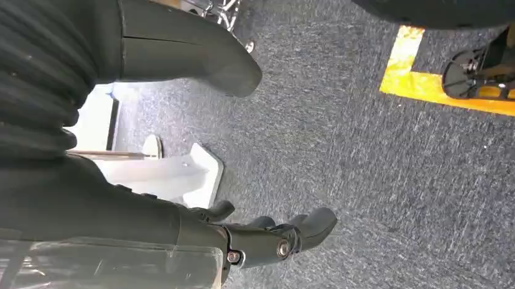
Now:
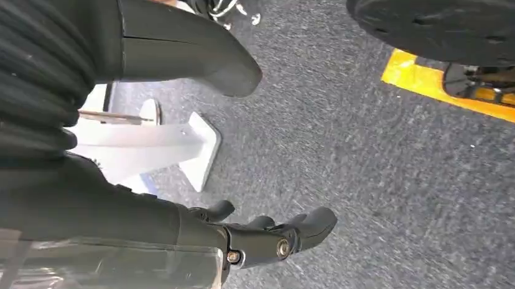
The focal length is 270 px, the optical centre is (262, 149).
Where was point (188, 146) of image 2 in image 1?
[190, 177]
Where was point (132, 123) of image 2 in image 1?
[134, 159]
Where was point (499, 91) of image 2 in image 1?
[505, 87]
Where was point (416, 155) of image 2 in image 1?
[426, 163]
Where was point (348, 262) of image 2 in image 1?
[368, 286]
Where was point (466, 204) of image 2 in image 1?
[489, 209]
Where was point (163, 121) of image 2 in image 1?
[165, 155]
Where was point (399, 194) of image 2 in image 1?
[414, 205]
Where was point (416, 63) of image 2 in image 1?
[413, 70]
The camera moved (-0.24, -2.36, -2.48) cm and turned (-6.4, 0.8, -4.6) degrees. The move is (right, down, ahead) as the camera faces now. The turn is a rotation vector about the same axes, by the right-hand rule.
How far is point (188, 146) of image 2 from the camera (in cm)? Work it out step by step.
In image 1: (190, 177)
Lens distortion: small
Corrected for the turn = (190, 177) rotated by (6.4, -0.8, 4.6) degrees = (185, 141)
Disparity in y = 141 - 146 = -5 px, too small to triangulate
Depth ≈ 141.4 cm
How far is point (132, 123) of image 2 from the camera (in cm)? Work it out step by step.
In image 1: (134, 159)
Lens distortion: small
Corrected for the turn = (134, 159) rotated by (6.4, -0.8, 4.6) degrees = (130, 118)
Disparity in y = 118 - 123 = -5 px, too small to triangulate
Depth ≈ 223.4 cm
